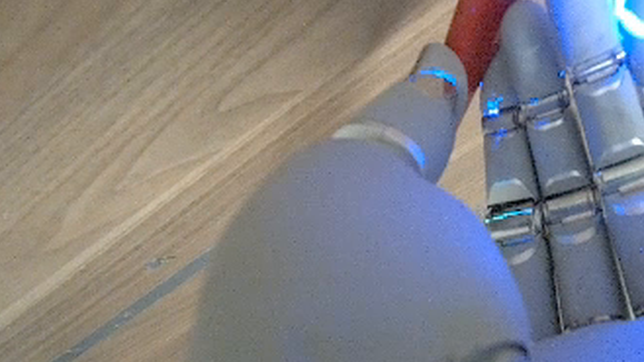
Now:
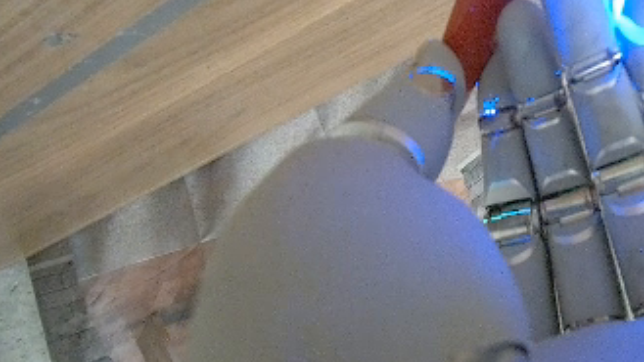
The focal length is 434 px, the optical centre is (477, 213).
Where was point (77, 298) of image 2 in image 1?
out of view
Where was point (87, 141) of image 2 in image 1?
[160, 339]
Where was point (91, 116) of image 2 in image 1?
[169, 318]
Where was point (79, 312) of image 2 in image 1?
out of view
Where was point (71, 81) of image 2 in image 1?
[160, 292]
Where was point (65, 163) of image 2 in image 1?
[136, 361]
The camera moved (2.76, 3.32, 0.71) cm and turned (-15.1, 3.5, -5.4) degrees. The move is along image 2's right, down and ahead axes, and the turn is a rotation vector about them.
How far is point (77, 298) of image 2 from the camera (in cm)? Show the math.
In image 1: out of view, so can't triangulate
Depth ≈ 67.8 cm
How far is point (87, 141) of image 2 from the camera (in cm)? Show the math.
In image 1: (160, 339)
Lens distortion: small, but non-square pixels can throw off triangulation
Depth ≈ 41.5 cm
